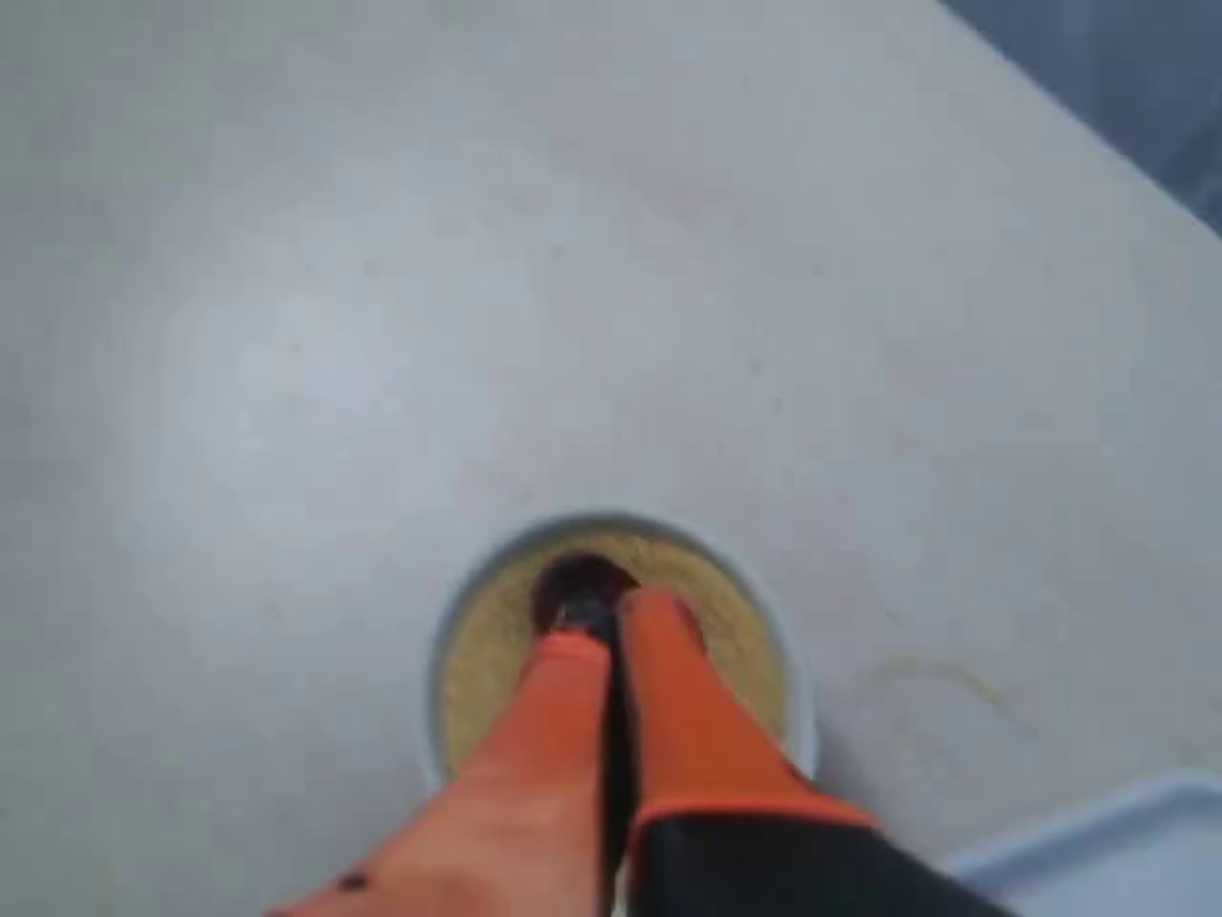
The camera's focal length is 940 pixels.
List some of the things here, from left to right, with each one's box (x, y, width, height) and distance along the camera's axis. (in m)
round bowl: [416, 510, 403, 283]; 0.299 m
white plastic tray: [943, 772, 279, 145]; 0.331 m

